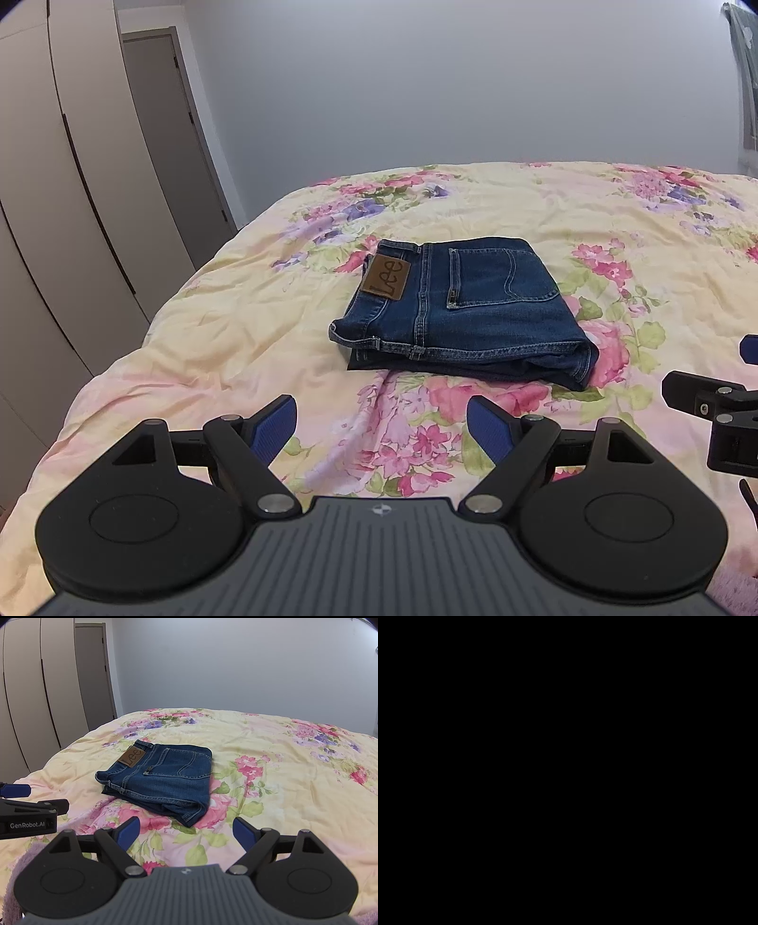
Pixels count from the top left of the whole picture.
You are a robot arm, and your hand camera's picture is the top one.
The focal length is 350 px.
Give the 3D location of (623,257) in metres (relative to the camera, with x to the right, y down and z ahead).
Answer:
(0.386, -0.094, 0.460)

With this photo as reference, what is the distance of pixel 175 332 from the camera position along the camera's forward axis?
21.31 inches

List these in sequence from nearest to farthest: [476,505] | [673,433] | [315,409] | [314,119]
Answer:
[476,505] → [673,433] → [315,409] → [314,119]

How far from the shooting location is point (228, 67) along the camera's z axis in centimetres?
216.4

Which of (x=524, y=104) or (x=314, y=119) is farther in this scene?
(x=314, y=119)

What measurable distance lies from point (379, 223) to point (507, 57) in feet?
5.182

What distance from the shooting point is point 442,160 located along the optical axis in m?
2.002

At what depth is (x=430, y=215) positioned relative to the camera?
2.240 feet

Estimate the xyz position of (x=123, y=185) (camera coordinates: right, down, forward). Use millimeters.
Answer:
(-1370, -698, 1408)

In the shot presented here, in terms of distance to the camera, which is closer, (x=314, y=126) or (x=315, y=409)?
(x=315, y=409)

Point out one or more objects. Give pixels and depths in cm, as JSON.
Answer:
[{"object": "flowered bedspread", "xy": [616, 228], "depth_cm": 51.6}]

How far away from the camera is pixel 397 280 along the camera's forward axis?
0.491m

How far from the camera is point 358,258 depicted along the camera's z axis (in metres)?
0.599

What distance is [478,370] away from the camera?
357mm

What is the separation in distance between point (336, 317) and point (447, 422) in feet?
0.742

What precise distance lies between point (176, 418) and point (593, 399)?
1.593 ft

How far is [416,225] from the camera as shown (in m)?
0.655

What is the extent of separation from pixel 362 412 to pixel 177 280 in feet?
6.279
